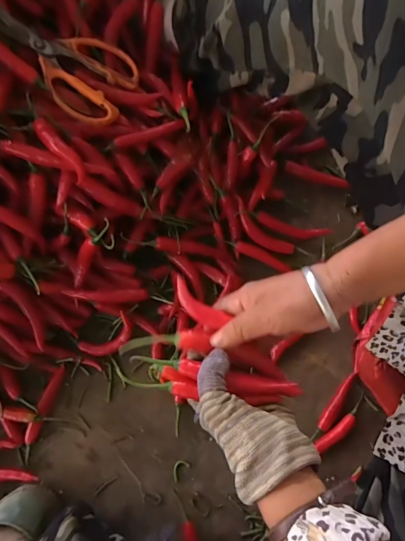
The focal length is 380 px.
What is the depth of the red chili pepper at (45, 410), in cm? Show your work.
Opposite edges: (65, 367), (25, 453)
Physical size ≈ 12.2 cm
Size in pixels = √((65 − 25)² + (453 − 367)²) = 95 px
Depth = focal length × physical size / size in pixels = 380 × 12.2 / 95 = 48.8 cm
